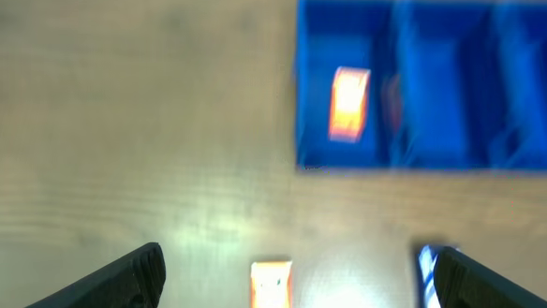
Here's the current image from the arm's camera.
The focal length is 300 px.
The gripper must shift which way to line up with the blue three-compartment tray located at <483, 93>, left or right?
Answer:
right
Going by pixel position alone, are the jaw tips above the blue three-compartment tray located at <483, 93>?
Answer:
no
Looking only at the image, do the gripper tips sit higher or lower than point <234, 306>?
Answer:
higher
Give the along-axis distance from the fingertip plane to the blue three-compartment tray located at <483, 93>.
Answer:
roughly 24.0 centimeters
